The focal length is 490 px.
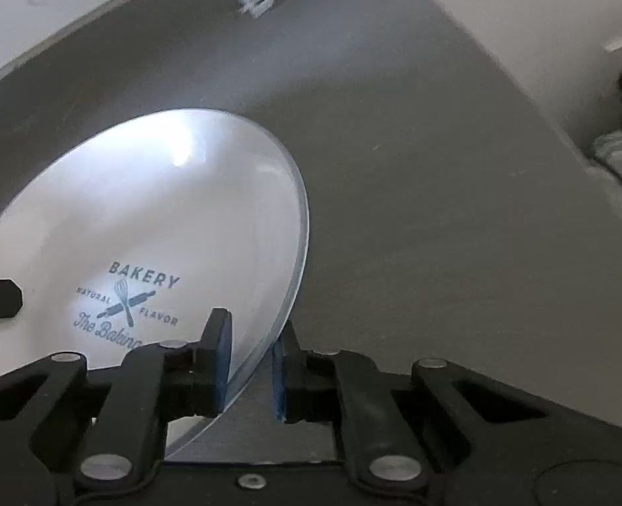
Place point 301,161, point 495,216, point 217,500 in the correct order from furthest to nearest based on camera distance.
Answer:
point 301,161 > point 495,216 > point 217,500

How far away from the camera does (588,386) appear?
151mm

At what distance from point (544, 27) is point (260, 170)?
17.28 inches

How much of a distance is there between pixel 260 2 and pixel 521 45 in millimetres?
303

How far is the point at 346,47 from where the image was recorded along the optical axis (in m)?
0.272

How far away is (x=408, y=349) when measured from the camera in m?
0.180

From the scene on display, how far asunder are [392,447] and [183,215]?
0.143 meters

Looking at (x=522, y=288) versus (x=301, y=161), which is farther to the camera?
(x=301, y=161)

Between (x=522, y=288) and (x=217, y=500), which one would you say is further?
(x=522, y=288)

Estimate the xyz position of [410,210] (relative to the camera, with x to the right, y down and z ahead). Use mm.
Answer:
(43, -18, 208)

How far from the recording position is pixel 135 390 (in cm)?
7.6

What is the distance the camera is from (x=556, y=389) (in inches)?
6.12

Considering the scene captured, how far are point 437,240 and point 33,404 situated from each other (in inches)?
6.48

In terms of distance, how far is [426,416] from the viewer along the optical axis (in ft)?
0.275

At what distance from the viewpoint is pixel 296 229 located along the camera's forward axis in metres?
0.152

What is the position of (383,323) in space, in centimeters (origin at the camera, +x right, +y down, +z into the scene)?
(2.8, 2.7, 18.8)

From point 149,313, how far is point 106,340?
0.020 metres

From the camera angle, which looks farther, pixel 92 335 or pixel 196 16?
pixel 196 16

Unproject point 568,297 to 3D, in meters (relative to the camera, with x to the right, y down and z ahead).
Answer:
(0.098, 0.019, 0.169)

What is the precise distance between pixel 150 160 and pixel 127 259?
4.5 centimetres

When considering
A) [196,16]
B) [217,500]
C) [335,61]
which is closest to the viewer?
[217,500]

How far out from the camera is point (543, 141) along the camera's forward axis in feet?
0.667

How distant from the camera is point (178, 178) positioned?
19.4 centimetres
